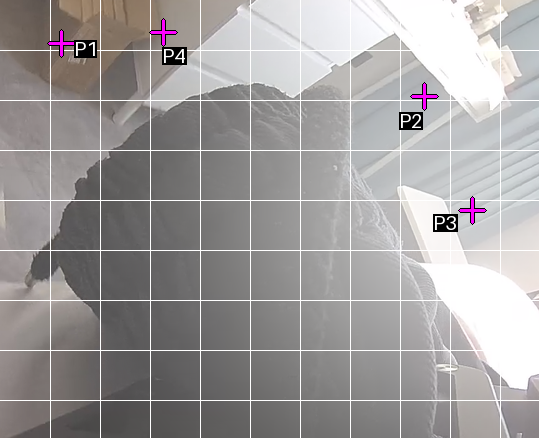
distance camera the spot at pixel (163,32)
1.01 m
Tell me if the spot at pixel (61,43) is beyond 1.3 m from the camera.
no
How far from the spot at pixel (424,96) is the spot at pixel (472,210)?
0.52 m
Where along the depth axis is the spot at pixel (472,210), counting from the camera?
1.71 m
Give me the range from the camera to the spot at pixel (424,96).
1.82 m
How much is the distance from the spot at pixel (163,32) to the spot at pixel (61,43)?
0.24 m
